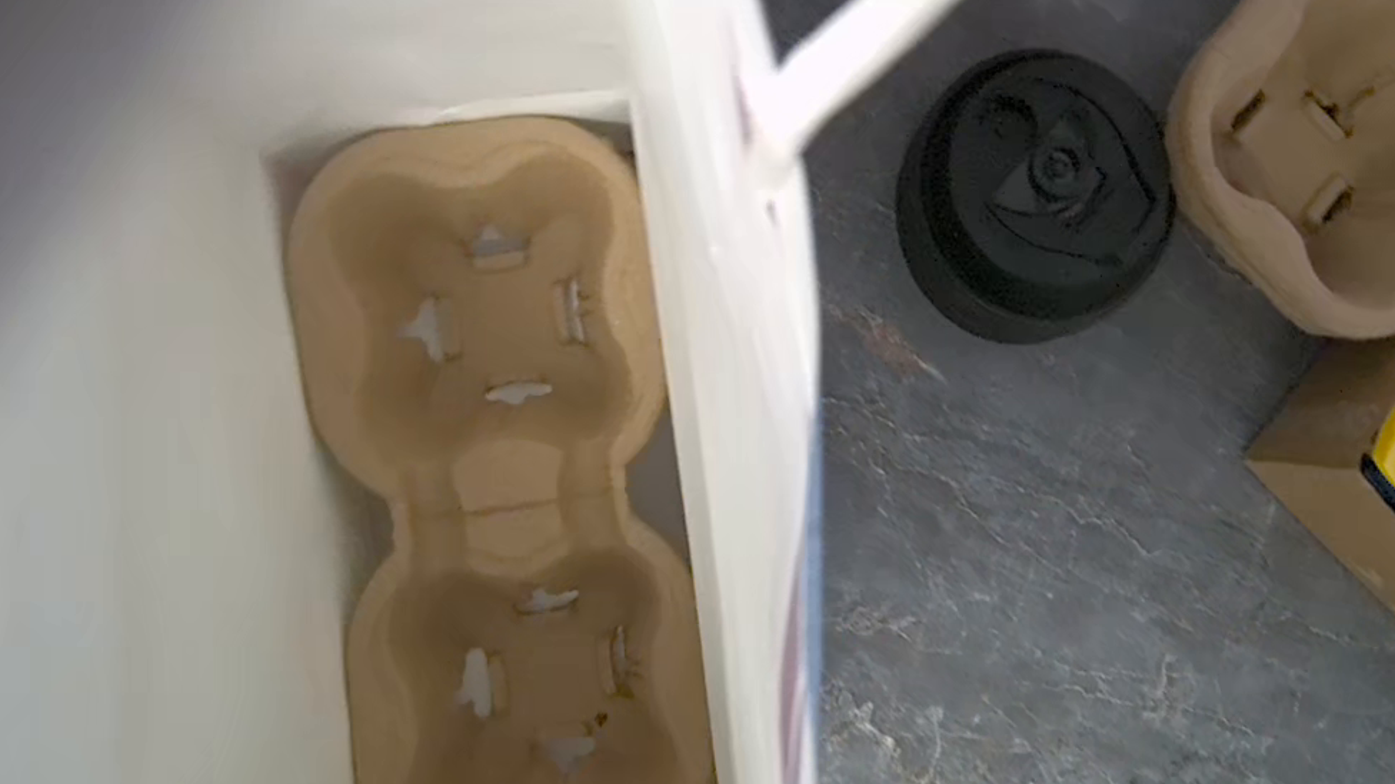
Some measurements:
- Sweeping the brown pulp cup carrier seen at (1357, 104) closer to the black lid seen at (1034, 187): fingers go on which side of the brown pulp cup carrier seen at (1357, 104), left or right, in the camera view?
- right
- If a pointer landed on the brown pulp cup carrier seen at (1357, 104) when it was meant for the black lid seen at (1034, 187), which direction would correct it, right or left?
- left
